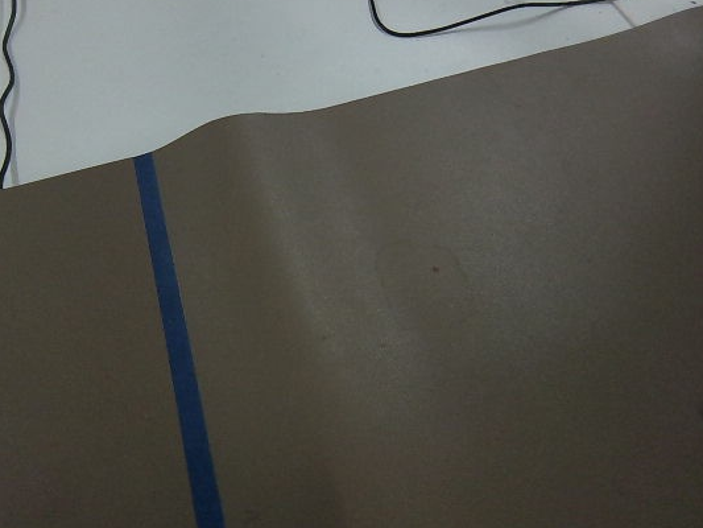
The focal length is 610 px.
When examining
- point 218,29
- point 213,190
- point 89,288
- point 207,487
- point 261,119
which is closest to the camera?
point 207,487

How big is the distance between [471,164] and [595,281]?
0.085 metres

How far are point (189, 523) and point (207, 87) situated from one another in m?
0.369

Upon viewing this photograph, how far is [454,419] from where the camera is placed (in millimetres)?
250

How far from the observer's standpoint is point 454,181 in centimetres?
31.3

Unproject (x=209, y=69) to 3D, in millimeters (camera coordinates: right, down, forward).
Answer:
(-121, -165, 513)

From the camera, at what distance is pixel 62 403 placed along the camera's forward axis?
0.837 feet

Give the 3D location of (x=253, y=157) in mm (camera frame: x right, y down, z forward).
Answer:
(-52, -56, 321)

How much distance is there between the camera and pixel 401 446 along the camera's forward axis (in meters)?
0.244

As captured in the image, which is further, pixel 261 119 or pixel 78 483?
pixel 261 119

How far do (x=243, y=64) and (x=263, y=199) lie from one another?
254 mm

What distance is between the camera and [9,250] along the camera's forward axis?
0.295m

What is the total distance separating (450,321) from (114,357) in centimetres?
14.8

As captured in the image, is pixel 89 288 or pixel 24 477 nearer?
pixel 24 477

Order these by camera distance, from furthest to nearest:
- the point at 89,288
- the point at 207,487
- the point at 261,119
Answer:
the point at 261,119
the point at 89,288
the point at 207,487

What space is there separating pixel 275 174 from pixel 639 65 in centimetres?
21.9

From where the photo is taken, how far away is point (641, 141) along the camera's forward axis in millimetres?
325

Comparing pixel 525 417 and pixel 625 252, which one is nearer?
pixel 525 417

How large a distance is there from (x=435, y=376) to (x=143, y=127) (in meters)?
0.336

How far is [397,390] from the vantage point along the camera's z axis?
25.6 centimetres

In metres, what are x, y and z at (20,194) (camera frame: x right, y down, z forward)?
(-0.171, -0.036, 0.312)

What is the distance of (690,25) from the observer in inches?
14.54

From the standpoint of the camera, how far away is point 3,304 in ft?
0.916
